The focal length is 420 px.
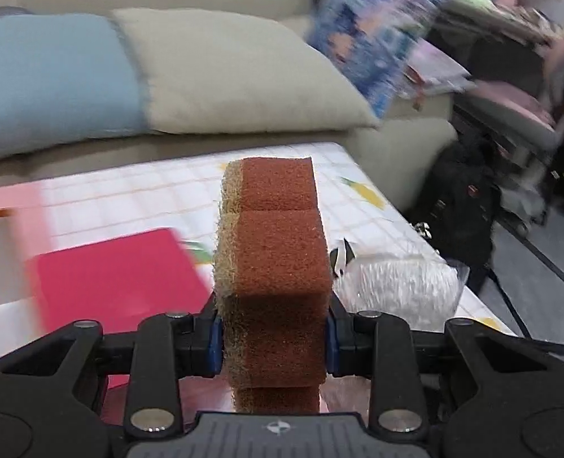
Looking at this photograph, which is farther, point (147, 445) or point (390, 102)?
point (390, 102)

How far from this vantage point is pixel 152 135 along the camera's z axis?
64.3cm

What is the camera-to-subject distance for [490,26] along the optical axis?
1312mm

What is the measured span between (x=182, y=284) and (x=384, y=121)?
79.2 centimetres

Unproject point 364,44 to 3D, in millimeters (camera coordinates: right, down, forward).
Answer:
(191, -419, 886)

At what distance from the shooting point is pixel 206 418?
0.063m

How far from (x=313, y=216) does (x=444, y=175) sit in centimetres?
92.0

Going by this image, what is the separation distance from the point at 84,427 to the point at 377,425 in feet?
0.153

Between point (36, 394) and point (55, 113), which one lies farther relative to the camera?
point (55, 113)

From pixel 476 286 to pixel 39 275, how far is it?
1.112m

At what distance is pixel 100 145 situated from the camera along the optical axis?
1.968ft

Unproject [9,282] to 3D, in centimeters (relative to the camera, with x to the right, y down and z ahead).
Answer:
(-25.3, 5.4, 33.3)

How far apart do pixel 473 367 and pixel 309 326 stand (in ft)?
0.165

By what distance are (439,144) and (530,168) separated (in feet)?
2.776

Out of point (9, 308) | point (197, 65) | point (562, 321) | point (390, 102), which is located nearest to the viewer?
point (9, 308)

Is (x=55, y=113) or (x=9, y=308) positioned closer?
(x=9, y=308)

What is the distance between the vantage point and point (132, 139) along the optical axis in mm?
625

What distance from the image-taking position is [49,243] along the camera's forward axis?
43.1 cm

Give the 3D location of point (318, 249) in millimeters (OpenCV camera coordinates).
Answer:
(10, 6, 115)

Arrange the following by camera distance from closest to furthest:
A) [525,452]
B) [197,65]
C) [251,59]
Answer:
[525,452] < [197,65] < [251,59]

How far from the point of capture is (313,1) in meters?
1.400

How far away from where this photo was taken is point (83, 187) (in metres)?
0.516

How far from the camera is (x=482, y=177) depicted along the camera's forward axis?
1.000 m
